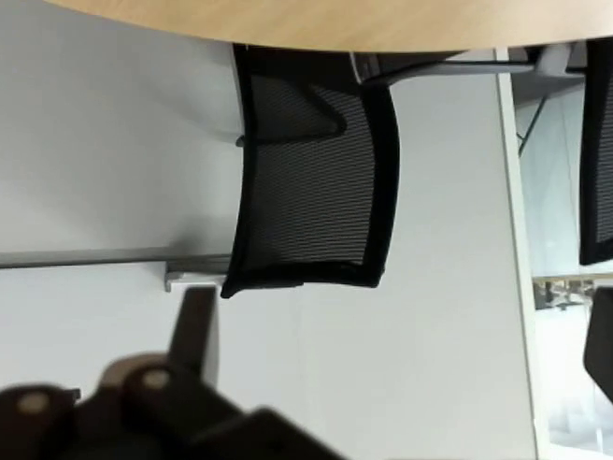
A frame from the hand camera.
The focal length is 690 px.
(1) From where the camera is, is point (x=498, y=112) the more distant one compared to point (x=118, y=224)? Return a boolean.
Solution: true
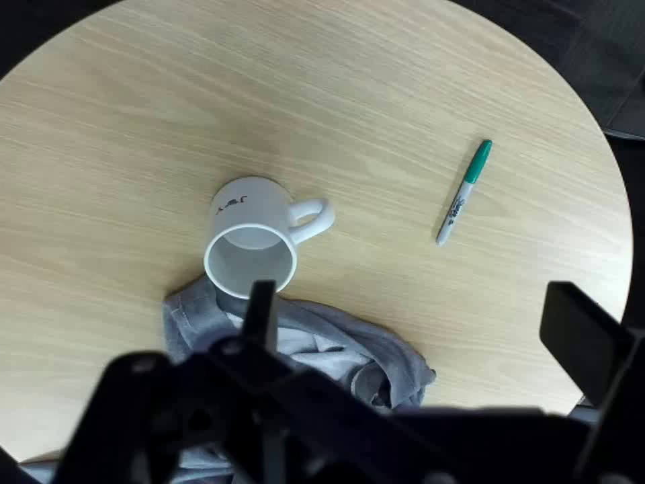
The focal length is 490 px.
(2) From where the camera is, is the grey garment at (x=345, y=344) the more distant one compared to point (x=236, y=370)? Return a boolean.
Solution: true
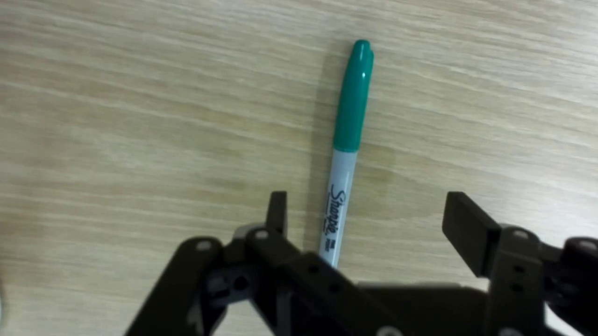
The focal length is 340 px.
(3) From where the camera is, is point (x=9, y=311) the more distant one compared to the marker at (x=345, y=154)? Return a boolean.
Solution: true
